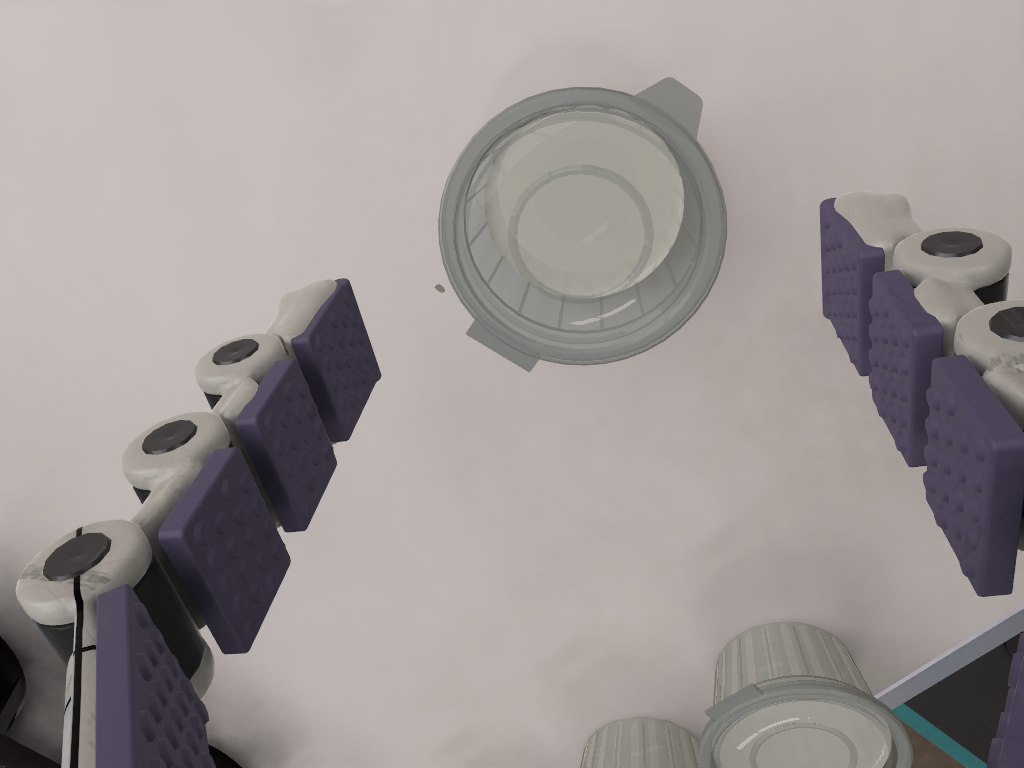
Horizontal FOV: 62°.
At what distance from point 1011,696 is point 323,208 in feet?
0.609

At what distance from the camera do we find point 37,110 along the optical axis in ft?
0.693

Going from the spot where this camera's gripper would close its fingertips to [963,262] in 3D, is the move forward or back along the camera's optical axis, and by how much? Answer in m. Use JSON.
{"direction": "back", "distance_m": 0.034}

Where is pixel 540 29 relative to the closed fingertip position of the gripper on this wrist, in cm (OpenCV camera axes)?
(-0.6, -6.9, 4.1)

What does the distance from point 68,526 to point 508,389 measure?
157 mm

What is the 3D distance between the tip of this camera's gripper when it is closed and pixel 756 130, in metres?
0.081

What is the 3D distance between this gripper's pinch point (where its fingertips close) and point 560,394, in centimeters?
8.7

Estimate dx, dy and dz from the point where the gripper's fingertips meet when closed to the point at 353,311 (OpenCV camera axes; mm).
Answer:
(-42, -4, 13)

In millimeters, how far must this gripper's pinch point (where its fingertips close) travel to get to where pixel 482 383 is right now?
90

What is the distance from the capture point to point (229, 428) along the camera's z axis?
0.126m

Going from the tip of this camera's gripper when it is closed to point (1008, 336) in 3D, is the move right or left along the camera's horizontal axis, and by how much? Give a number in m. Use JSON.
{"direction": "right", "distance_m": 0.045}

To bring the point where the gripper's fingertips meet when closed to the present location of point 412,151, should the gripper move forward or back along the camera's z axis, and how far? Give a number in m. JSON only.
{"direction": "forward", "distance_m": 0.058}

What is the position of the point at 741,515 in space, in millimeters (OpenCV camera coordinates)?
(67, 38, 249)

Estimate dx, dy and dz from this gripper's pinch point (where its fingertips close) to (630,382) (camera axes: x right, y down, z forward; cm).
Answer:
(2.0, 1.0, 8.2)

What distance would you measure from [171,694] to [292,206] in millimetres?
147

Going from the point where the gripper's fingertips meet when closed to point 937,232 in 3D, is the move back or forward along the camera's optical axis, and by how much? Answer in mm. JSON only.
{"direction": "back", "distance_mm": 25}

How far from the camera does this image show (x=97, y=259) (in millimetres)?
230

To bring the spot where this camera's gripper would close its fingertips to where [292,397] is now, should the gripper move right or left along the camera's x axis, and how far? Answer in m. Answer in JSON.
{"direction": "left", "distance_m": 0.046}

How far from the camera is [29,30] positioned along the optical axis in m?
0.202

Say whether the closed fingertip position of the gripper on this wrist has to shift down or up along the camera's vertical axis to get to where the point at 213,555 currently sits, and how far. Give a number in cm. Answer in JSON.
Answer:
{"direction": "down", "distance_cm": 3.2}
